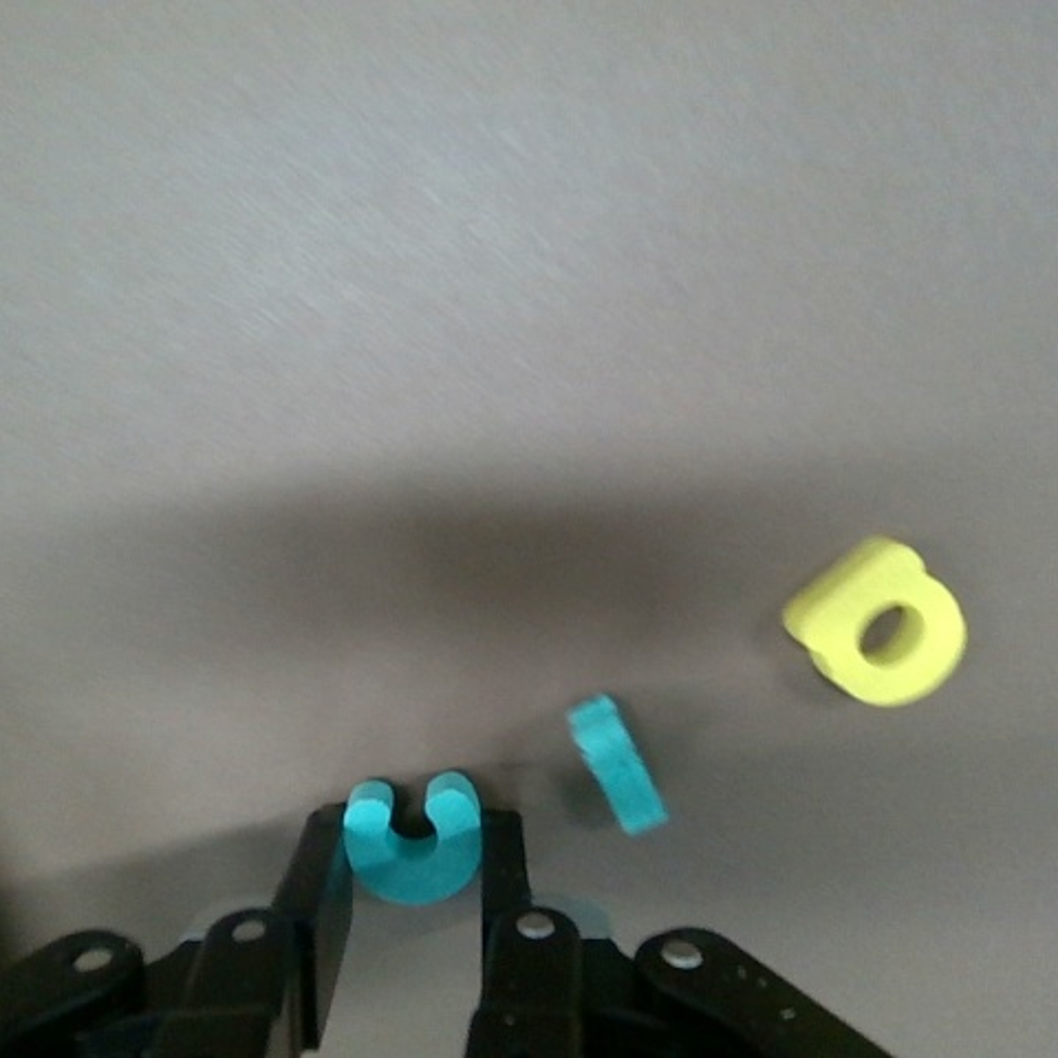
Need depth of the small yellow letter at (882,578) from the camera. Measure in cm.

15

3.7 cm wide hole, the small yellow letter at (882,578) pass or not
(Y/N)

Y

